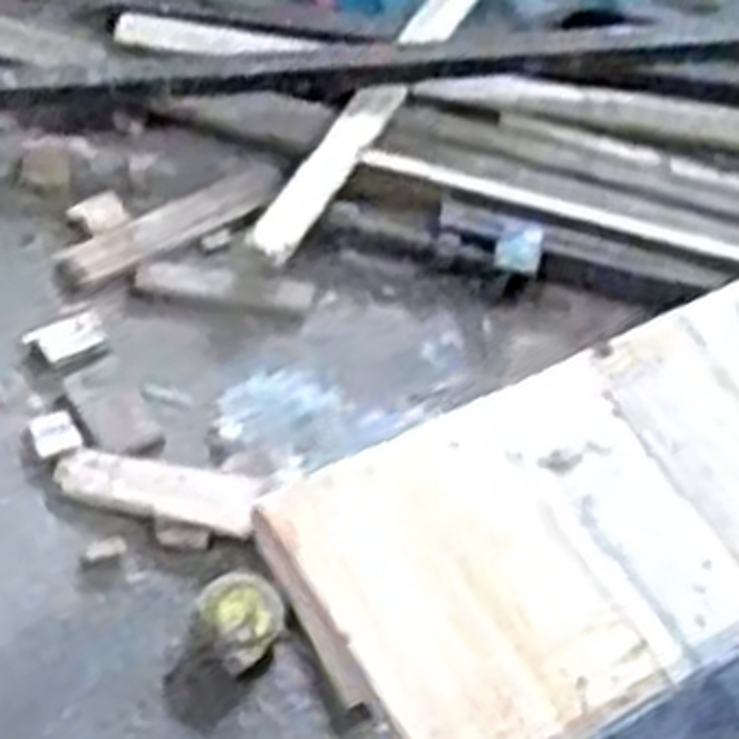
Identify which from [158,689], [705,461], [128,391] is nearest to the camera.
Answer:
[705,461]

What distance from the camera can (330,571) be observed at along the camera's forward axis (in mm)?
578

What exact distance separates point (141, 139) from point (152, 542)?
45.1cm

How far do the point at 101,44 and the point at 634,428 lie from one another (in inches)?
42.29

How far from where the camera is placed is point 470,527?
1.963ft

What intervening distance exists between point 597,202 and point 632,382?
0.932 m

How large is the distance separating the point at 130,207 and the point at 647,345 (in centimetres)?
96.1

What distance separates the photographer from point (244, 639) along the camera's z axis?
127.2 centimetres

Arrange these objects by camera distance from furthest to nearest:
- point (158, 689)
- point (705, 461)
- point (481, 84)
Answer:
1. point (481, 84)
2. point (158, 689)
3. point (705, 461)

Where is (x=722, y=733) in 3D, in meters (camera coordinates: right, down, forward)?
(0.118, 0.122, 0.537)

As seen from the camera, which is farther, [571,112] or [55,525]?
[571,112]

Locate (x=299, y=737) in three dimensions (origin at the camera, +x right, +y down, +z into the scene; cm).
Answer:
(-5.6, 30.0, 127.3)

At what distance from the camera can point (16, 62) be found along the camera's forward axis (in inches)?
61.57

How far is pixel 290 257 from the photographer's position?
5.025 feet

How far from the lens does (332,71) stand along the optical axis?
160.7 centimetres

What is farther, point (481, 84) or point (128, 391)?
point (481, 84)

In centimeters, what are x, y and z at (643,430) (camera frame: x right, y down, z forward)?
(10.8, 2.5, 64.7)

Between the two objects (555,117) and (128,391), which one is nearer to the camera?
(128,391)

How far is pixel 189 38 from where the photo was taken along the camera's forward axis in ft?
5.249

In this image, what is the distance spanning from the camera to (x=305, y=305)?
4.994 ft

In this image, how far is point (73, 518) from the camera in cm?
135.0

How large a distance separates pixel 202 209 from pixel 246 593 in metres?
0.433

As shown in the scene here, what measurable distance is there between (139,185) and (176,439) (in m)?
0.310
